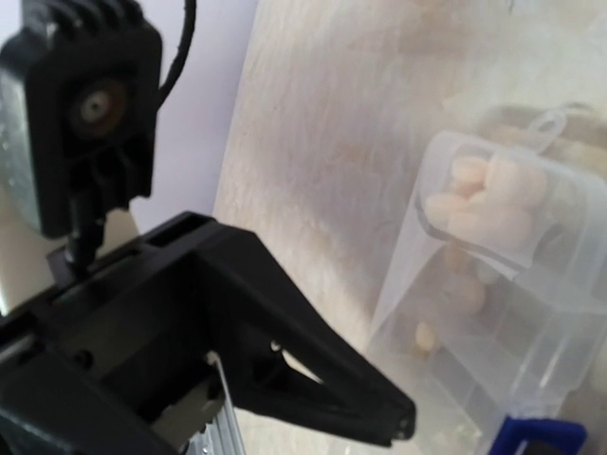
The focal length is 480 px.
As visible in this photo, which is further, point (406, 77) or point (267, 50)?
point (267, 50)

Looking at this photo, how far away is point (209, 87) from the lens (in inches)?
27.10

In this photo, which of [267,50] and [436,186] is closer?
[436,186]

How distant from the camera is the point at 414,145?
0.615 feet

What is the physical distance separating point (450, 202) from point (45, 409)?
134 mm

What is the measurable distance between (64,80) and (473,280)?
0.12 m

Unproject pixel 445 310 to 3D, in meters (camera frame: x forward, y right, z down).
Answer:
(0.154, 0.048, 0.027)

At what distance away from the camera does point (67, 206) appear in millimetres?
103

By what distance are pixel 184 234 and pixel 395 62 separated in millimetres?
125

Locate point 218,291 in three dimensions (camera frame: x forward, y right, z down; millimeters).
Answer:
(145, -24, 19)

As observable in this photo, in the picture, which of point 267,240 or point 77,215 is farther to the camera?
point 267,240

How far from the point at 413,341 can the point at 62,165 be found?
0.421 ft

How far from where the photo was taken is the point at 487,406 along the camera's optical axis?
0.13 m

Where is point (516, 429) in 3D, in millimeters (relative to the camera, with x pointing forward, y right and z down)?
(93, 46, 43)

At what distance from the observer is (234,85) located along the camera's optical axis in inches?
27.52

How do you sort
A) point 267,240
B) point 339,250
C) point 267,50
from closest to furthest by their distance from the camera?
point 339,250, point 267,240, point 267,50

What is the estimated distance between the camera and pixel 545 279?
4.54 inches

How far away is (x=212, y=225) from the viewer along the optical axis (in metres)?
0.16

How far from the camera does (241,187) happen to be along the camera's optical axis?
0.52 m

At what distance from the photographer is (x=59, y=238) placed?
0.350ft

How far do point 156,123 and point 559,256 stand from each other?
10.6 centimetres

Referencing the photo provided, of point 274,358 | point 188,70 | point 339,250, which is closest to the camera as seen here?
point 274,358

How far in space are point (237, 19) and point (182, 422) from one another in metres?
0.64
